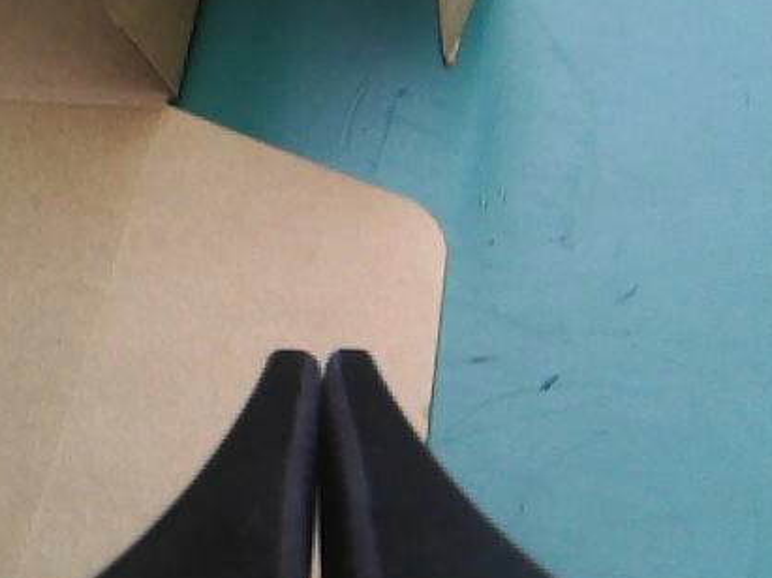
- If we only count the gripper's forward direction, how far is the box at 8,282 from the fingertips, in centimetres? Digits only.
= 15.1
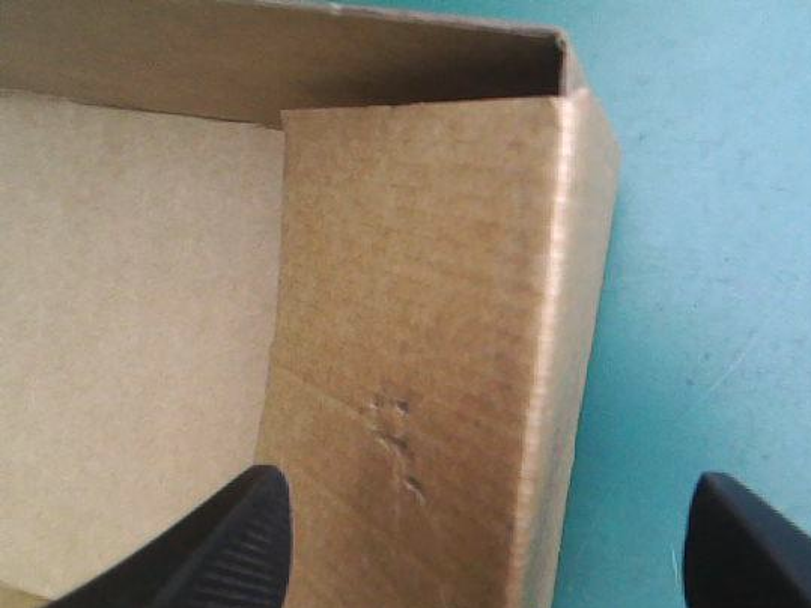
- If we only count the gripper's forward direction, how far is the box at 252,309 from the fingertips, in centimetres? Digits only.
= 13.9
